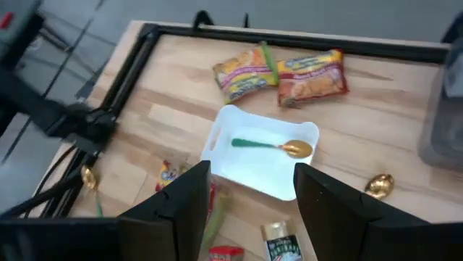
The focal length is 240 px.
How far to the side of the end effector does the spoon at pixel (273, 146) lie? Answer in a sentence.
Measured sideways from the fingers, the position of the spoon at pixel (273, 146) is 7.5 centimetres to the right.

Is the white tray at pixel (225, 130) on the left or right of the gripper as seen in the photo? Answer in a sentence.
To bring the tool in line with the white tray at pixel (225, 130), nudge it left.

Estimate how much forward motion is left before the fingertips draw even with the white tray at pixel (225, 130). Answer in a sentence.
In the gripper's forward direction, the gap from the tips to the white tray at pixel (225, 130) measures 37.2 centimetres.

